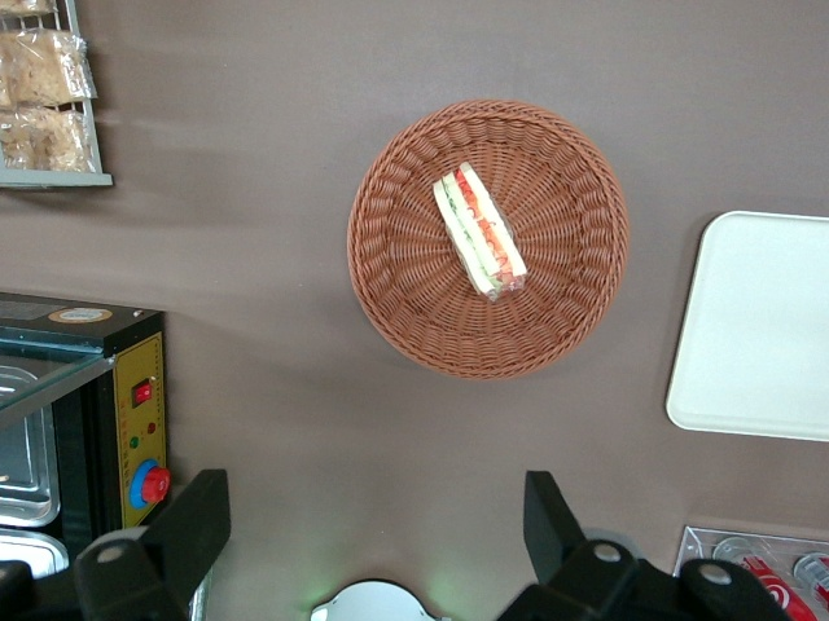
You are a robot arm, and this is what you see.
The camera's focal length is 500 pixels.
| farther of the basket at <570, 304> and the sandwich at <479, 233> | basket |
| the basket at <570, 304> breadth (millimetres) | 290 |
